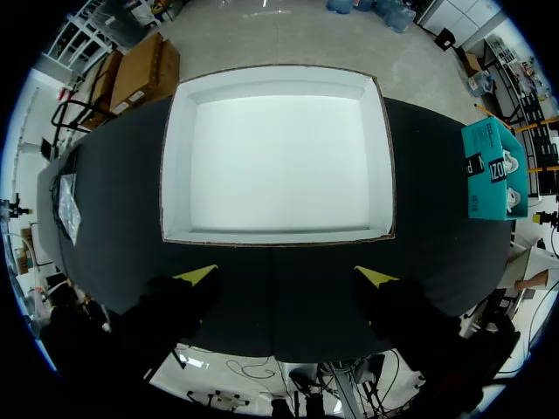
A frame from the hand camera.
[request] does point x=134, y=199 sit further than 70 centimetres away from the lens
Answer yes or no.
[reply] no
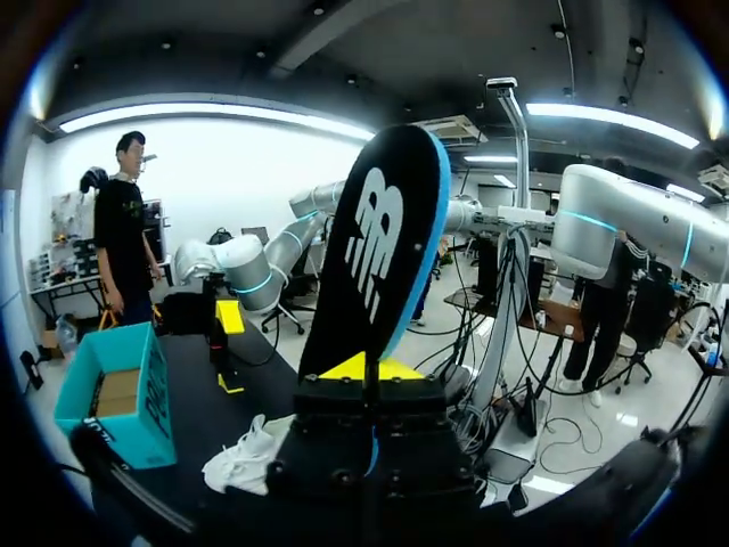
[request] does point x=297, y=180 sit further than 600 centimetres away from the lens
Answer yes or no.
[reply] no
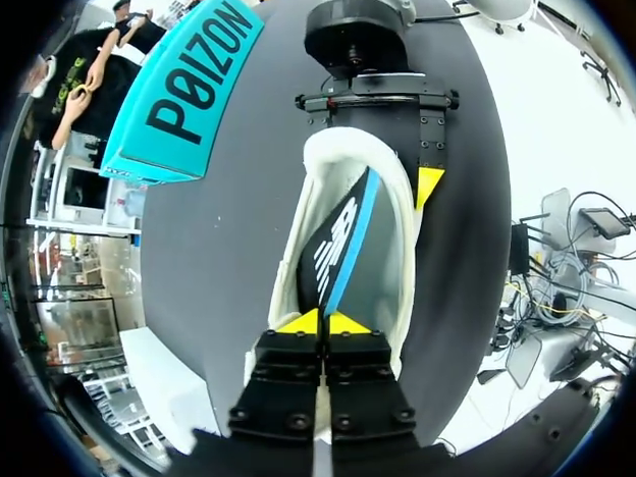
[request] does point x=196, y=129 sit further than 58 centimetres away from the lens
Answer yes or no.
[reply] no
